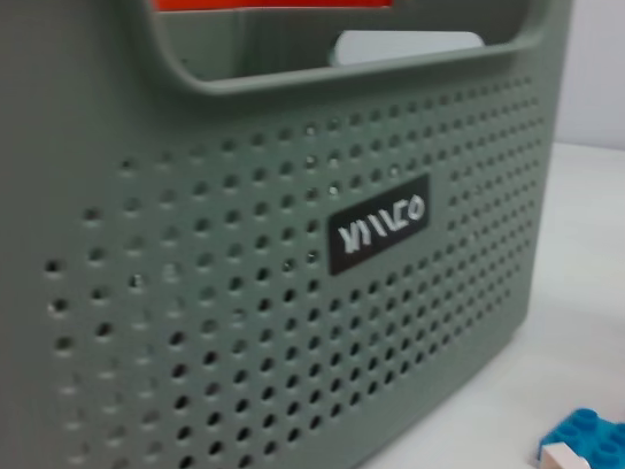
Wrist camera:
Need to know the nearer one: pixel (617, 100) or the bin wall at (285, 301). -> The bin wall at (285, 301)
From the camera's point of view, which is nearer: pixel (70, 399) or pixel (470, 137)? -> Pixel (70, 399)
Say the depth of pixel (129, 308). I need it in centimetres. -> 17.9 cm
Between the blue block at (591, 440) and pixel (67, 335), which is nearer the lens? -> Pixel (67, 335)
What distance separates pixel (492, 409) from the camera? I need it in centimetres. -> 31.9 cm
